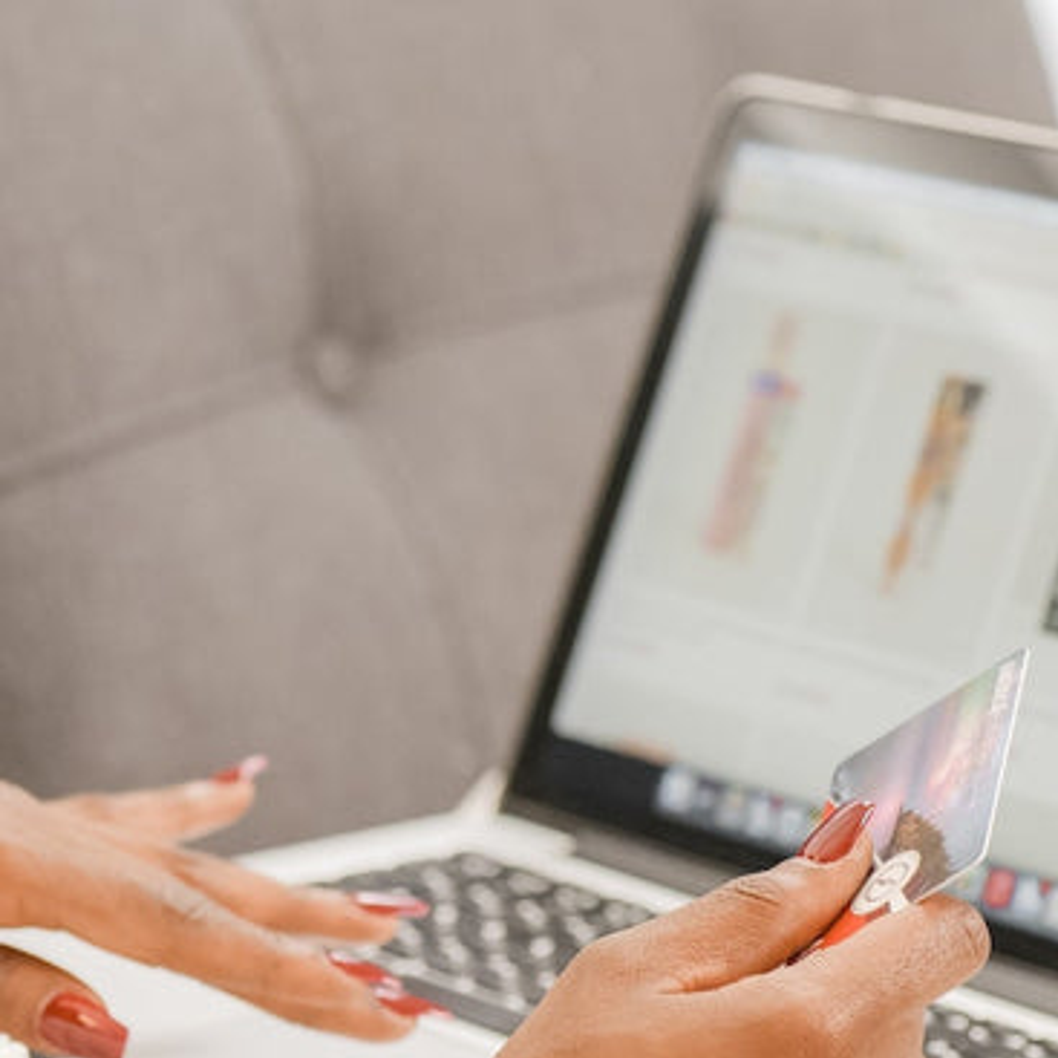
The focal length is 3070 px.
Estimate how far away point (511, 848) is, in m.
0.860
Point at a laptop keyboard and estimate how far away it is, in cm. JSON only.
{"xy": [549, 921], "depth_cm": 80.6}
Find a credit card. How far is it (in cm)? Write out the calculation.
Pixel: (929, 794)
Endpoints: (814, 949), (1019, 650)
Size in pixels = sqrt((1019 - 814)^2 + (949 - 650)^2) = 363 px
True size ≈ 7.0 cm
Distance from the camera = focal length * true size / size in pixels = 3070 * 7.0 / 363 = 59.2 cm
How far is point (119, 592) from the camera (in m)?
0.849
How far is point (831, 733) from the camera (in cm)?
81.8
